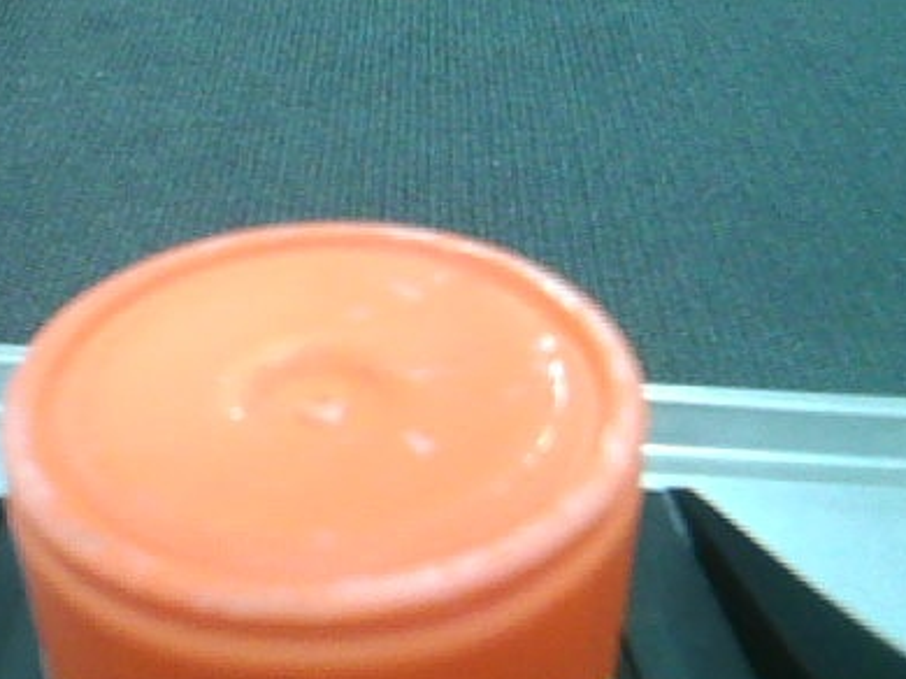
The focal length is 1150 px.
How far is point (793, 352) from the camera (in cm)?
19.7
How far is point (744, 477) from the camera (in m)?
0.175
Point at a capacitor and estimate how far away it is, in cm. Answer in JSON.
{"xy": [324, 438], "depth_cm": 7.6}
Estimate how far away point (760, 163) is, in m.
0.243
